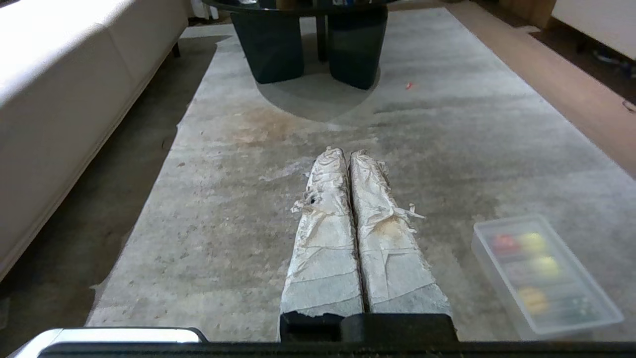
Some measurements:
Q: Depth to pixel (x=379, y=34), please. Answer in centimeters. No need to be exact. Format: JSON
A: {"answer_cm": 122}
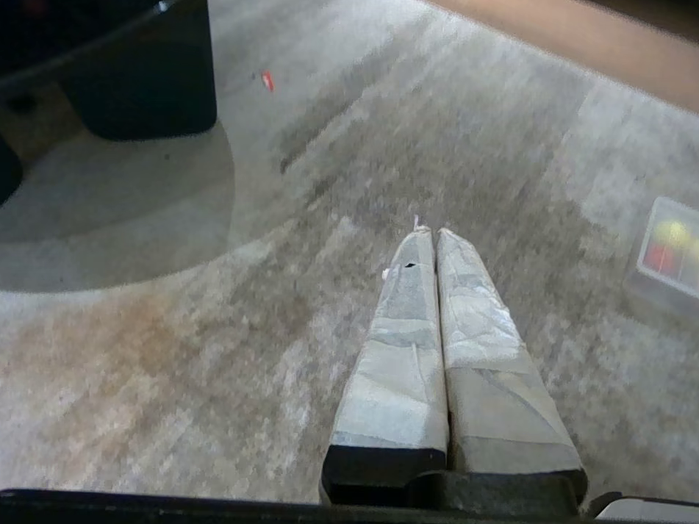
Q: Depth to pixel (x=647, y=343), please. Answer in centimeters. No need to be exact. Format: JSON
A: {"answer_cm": 75}
